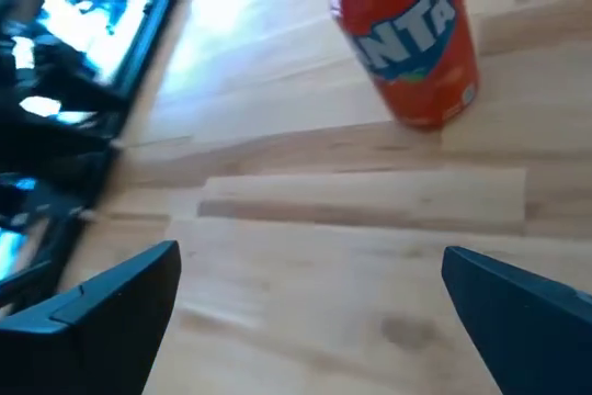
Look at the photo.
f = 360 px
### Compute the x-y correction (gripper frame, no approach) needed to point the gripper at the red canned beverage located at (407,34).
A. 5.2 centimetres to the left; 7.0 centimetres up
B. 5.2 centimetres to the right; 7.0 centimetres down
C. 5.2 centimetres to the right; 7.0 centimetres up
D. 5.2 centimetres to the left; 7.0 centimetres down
C. 5.2 centimetres to the right; 7.0 centimetres up

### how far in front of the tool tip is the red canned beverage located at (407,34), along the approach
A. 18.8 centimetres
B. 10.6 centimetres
B. 10.6 centimetres

